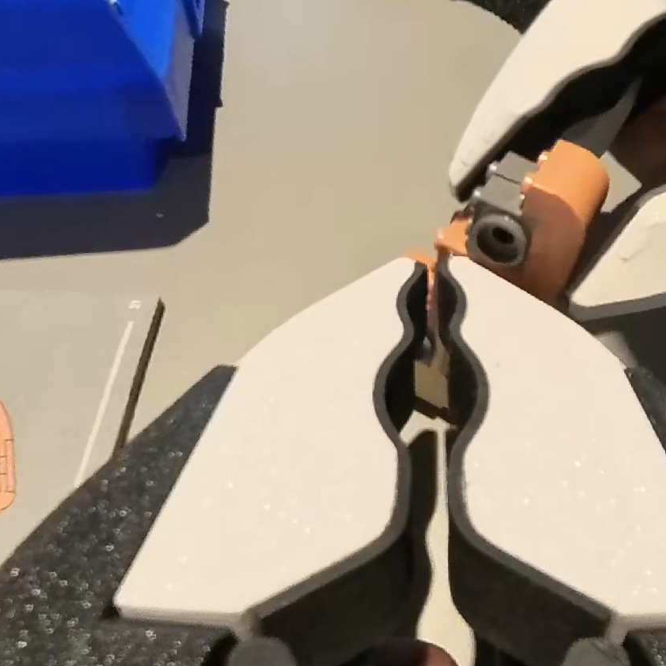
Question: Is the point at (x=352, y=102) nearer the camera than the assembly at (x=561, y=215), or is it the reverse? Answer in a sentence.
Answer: That would be the assembly at (x=561, y=215).

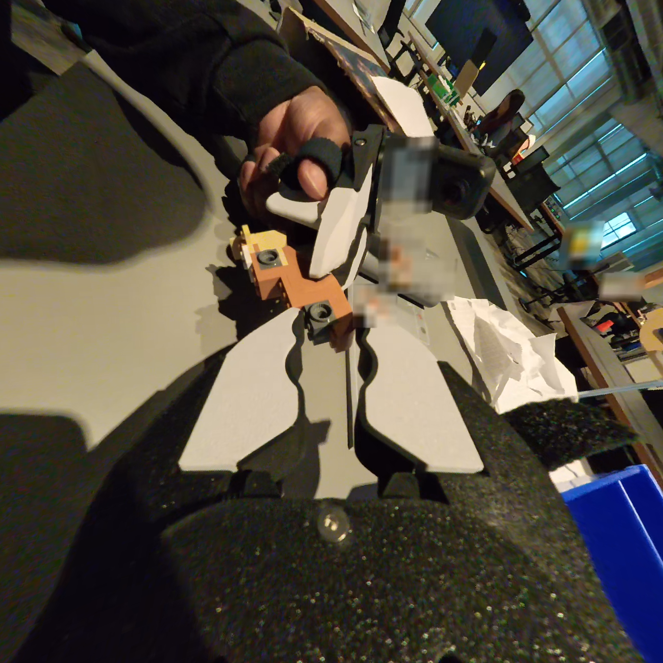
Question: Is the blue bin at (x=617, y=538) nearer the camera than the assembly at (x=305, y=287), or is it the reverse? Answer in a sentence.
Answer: That would be the assembly.

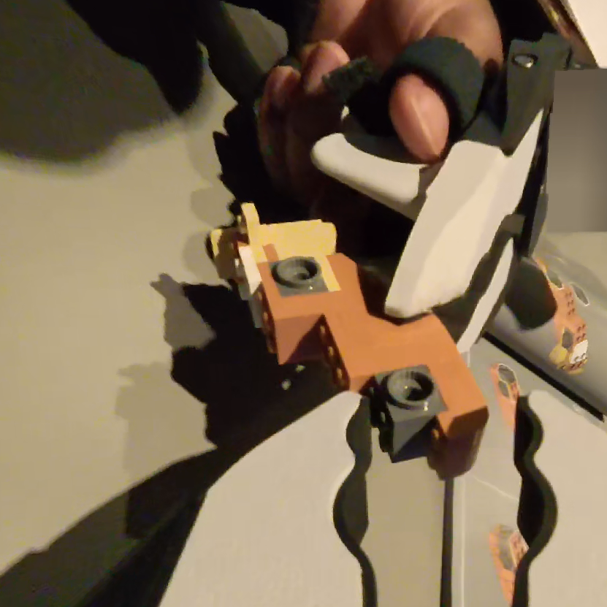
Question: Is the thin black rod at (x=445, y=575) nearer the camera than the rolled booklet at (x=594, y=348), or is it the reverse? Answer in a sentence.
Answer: That would be the thin black rod.

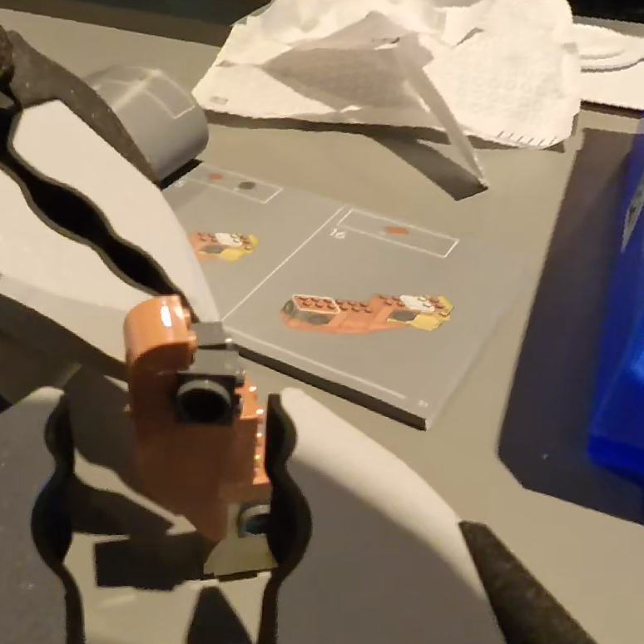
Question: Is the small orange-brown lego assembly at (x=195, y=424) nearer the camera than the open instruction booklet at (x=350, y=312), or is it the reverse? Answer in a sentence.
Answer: That would be the small orange-brown lego assembly.

